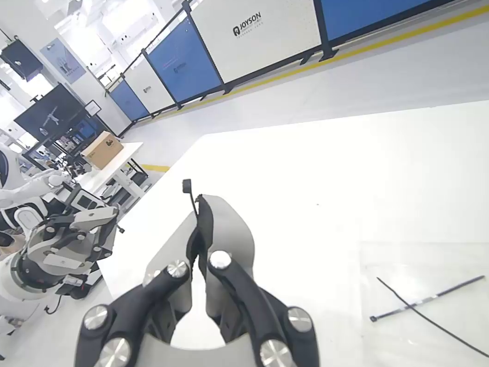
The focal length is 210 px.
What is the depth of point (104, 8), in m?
3.790
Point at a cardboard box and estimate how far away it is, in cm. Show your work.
Position in the image: (105, 145)
Endpoints: (90, 162), (115, 137)
Apparent size = sqrt((115 - 90)**2 + (162 - 137)**2) = 35 px
Real size ~ 27.2 cm
Depth = focal length * real size / apparent size = 210 * 27.2 / 35 = 163.2 cm
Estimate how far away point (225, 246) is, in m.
0.092
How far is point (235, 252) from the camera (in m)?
0.091
